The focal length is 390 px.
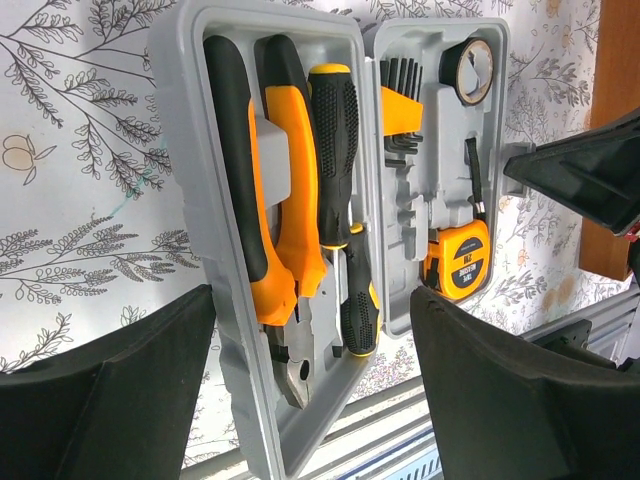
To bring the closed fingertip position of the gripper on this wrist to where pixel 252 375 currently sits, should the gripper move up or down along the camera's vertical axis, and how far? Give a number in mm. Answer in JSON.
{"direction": "down", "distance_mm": 30}

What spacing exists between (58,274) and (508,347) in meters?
0.178

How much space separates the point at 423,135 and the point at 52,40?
205 millimetres

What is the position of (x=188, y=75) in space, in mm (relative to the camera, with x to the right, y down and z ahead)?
(-35, -44, 101)

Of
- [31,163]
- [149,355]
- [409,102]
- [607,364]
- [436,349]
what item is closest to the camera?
[149,355]

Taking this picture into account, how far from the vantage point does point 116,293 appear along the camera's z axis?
184mm

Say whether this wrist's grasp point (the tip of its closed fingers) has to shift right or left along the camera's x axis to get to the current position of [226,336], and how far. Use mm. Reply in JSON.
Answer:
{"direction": "left", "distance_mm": 32}

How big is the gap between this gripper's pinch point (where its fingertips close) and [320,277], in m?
0.026

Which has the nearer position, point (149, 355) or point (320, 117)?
point (149, 355)

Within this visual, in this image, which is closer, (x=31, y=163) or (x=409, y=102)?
(x=31, y=163)

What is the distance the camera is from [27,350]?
170 millimetres

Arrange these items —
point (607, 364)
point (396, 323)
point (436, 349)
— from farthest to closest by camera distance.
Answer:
1. point (607, 364)
2. point (396, 323)
3. point (436, 349)

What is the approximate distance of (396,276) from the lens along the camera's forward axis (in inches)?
11.02

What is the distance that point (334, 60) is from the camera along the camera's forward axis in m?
0.172

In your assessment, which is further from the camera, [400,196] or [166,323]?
[400,196]

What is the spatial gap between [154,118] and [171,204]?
0.040 metres

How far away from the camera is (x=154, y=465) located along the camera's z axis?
9.4 centimetres

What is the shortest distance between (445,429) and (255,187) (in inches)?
3.70

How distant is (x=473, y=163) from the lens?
0.929 ft

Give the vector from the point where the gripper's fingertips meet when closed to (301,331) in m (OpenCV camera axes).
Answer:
(-0.005, 0.019, 0.023)

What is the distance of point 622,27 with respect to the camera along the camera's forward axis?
34.6cm

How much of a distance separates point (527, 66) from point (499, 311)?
231 mm

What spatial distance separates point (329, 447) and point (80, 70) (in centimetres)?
29.3

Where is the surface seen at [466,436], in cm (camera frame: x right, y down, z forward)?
(3.6, 4.7, 9.5)

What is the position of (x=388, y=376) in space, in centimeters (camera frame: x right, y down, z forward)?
(5.5, 10.9, 32.2)

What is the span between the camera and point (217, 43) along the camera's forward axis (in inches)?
4.33

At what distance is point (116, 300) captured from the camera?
0.185m
